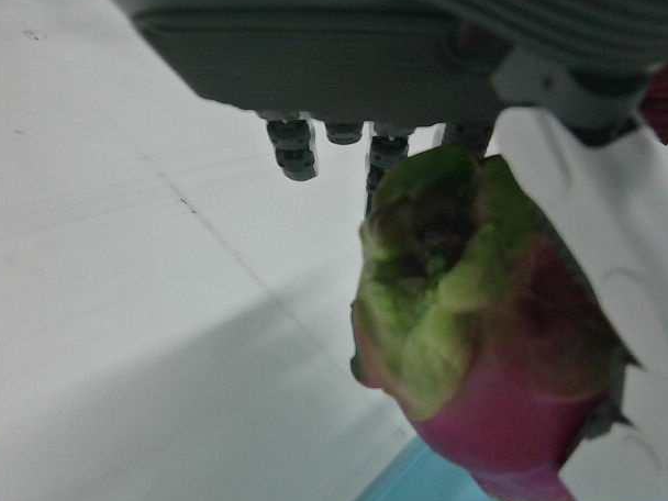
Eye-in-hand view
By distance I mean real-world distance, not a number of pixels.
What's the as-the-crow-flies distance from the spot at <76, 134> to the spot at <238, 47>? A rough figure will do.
42 cm
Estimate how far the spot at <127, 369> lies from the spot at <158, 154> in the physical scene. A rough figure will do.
22 cm
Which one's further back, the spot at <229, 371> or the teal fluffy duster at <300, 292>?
No teal fluffy duster in this image
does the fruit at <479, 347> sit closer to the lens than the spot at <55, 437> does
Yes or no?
Yes
